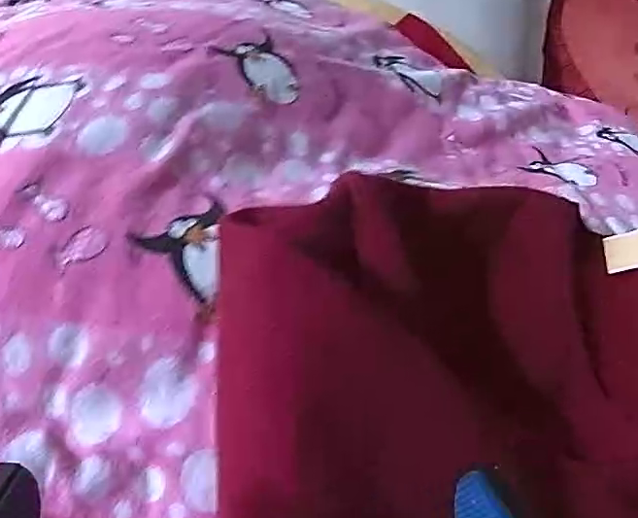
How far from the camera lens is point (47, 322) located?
183 mm

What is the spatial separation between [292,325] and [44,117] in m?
0.150

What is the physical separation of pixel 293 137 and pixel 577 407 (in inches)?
6.93

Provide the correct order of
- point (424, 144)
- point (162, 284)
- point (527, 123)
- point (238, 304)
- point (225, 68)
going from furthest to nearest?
point (527, 123) → point (424, 144) → point (225, 68) → point (162, 284) → point (238, 304)

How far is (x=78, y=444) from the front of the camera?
0.177m

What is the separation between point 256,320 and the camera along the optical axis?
172 mm

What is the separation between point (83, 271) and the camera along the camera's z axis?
0.624ft

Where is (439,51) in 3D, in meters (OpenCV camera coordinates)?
(0.130, -0.218, 0.593)

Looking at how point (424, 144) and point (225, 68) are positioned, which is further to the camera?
point (424, 144)

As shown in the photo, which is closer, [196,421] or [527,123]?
[196,421]

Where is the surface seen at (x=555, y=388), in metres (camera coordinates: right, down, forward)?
(0.089, 0.046, 0.206)

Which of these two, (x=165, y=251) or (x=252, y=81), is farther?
(x=252, y=81)

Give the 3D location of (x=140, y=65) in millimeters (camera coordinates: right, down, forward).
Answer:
(-84, -95, 270)

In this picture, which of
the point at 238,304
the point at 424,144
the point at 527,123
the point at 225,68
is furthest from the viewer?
the point at 527,123

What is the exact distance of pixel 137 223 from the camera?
0.671 ft

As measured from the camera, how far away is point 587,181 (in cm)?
33.3

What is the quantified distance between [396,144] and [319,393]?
19.4cm

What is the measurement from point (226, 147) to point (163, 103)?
0.035 m

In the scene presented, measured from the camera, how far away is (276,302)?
17.3cm

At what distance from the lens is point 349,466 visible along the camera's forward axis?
0.510 ft

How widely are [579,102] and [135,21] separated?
37.7 cm

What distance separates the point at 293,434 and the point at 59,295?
0.303 feet

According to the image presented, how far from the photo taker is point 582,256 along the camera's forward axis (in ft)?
0.789
